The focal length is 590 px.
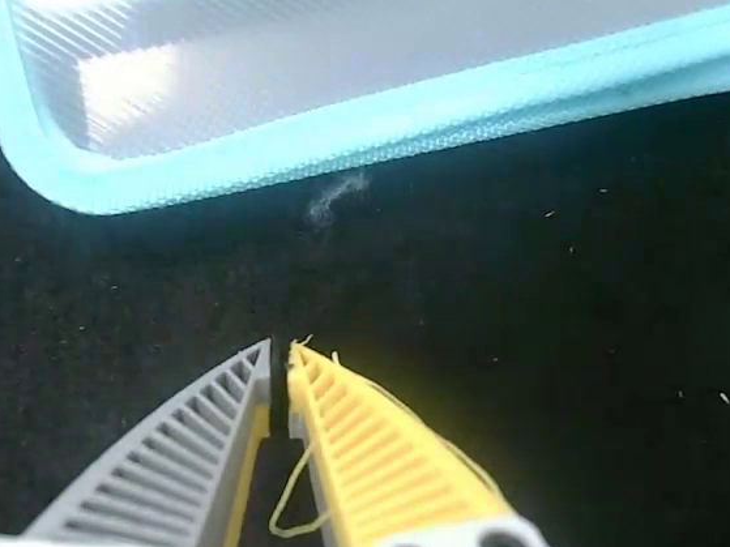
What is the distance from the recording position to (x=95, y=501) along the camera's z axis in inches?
3.29

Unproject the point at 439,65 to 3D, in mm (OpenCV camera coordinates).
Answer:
(18, -50, 145)

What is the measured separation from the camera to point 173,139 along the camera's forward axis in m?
0.14

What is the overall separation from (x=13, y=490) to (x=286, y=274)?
0.259ft

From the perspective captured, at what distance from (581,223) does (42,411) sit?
133mm

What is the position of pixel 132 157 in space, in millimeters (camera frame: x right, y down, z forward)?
(-56, -28, 140)

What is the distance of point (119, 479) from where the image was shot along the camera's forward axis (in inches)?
3.51

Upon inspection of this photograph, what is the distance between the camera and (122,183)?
0.13 m

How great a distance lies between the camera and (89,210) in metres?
0.13

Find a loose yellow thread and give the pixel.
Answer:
(289, 492)

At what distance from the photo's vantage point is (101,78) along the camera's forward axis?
0.467ft

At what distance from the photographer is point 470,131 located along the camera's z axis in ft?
0.44

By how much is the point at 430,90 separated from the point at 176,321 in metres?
0.08

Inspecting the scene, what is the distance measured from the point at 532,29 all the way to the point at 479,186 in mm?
41

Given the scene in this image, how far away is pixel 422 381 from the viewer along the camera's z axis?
138 mm
